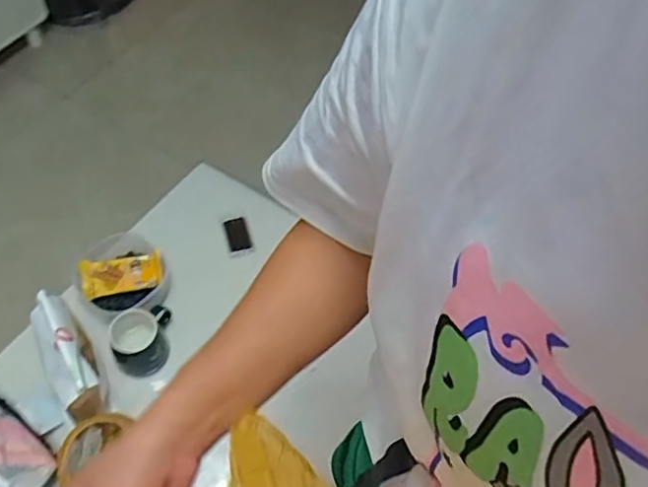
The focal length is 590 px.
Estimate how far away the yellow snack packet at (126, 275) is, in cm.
107.1
